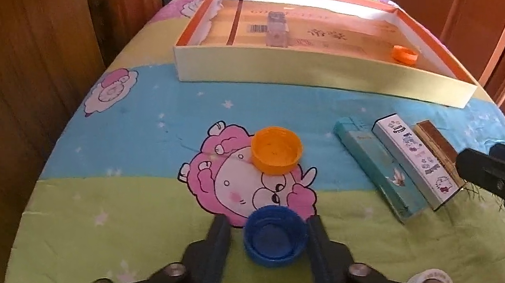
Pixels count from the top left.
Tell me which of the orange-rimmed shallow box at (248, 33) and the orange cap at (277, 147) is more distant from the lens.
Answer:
the orange-rimmed shallow box
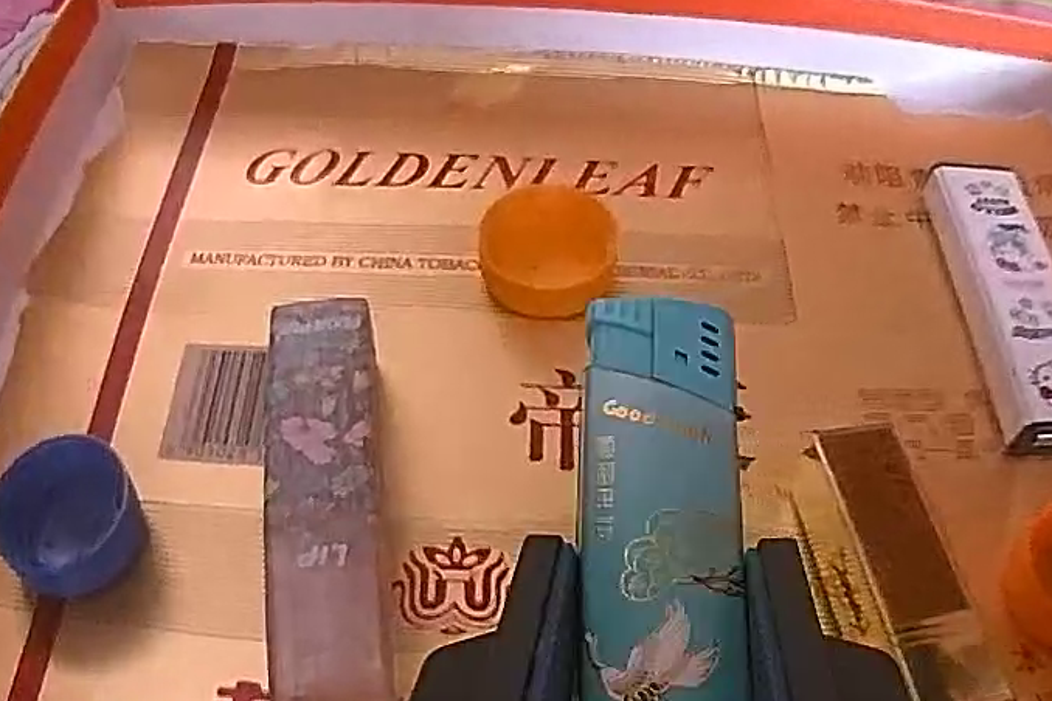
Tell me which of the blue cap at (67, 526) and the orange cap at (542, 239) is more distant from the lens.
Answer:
the orange cap
